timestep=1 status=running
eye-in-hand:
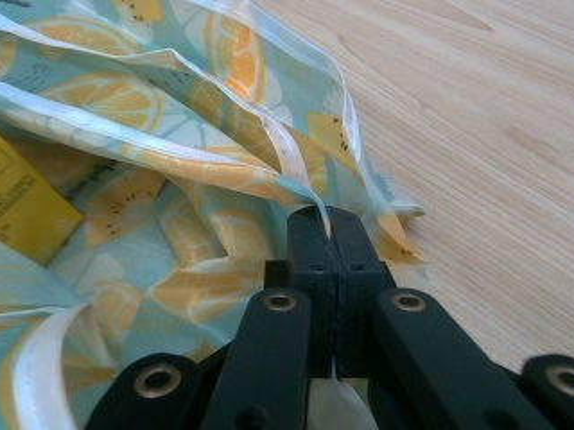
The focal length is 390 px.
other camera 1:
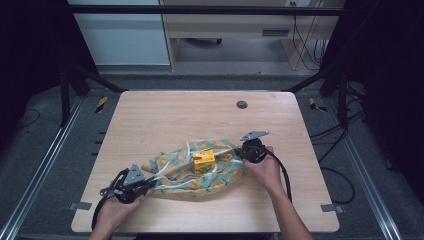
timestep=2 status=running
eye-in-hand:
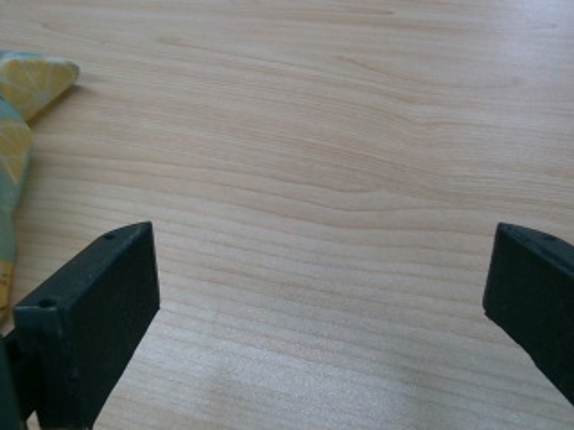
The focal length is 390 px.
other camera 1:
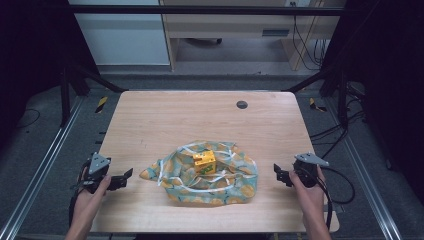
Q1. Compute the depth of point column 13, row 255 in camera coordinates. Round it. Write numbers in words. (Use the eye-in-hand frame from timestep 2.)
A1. Six inches.

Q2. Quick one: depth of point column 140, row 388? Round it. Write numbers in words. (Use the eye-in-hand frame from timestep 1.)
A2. Two inches.

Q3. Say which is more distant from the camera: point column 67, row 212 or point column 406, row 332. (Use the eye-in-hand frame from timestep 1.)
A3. Point column 67, row 212.

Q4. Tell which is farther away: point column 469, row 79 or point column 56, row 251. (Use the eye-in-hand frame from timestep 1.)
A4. Point column 469, row 79.

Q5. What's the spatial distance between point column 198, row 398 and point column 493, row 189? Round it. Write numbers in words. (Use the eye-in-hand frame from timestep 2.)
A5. Six inches.

